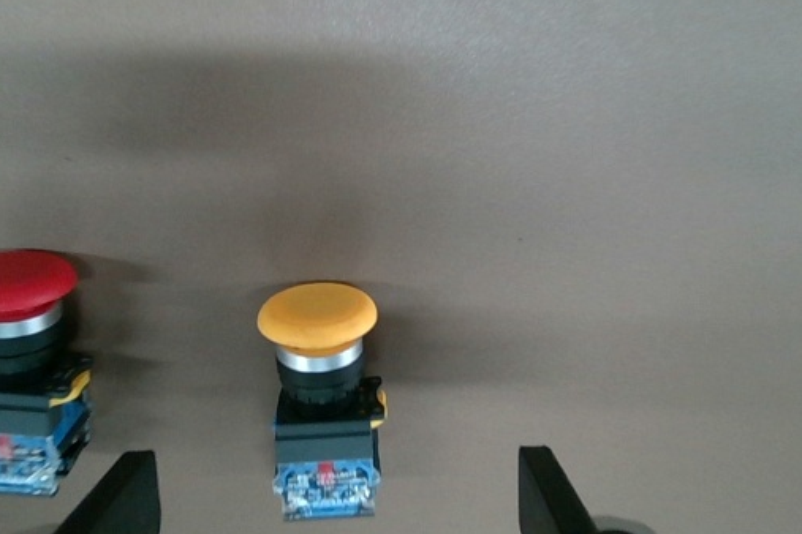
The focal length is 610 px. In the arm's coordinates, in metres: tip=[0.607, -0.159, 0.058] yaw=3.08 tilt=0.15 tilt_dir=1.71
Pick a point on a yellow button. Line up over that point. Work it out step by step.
Yellow button: pixel (313, 319)
Going straight down, the gripper lands at: (341, 382)
Gap right in the picture ≈ -0.007 m
Gap up in the picture ≈ 0.023 m
Picture right, in the arm's axes = (cos(yaw), sin(yaw)) = (cos(3.08), sin(3.08)) = (-0.998, 0.062)
Picture up, in the arm's axes = (-sin(yaw), cos(yaw)) = (-0.062, -0.998)
Move = gap right · picture right + gap up · picture up = -0.007 · (-0.998, 0.062) + 0.023 · (-0.062, -0.998) = (0.006, -0.023) m
New position = tip + move = (0.607, -0.159) + (0.006, -0.023) = (0.613, -0.182) m
Length of the move = √(0.006² + (-0.023)²) = 0.024 m
Lined up to begin with (within 0.02 m)? 0.024 ≥ 0.02, so no
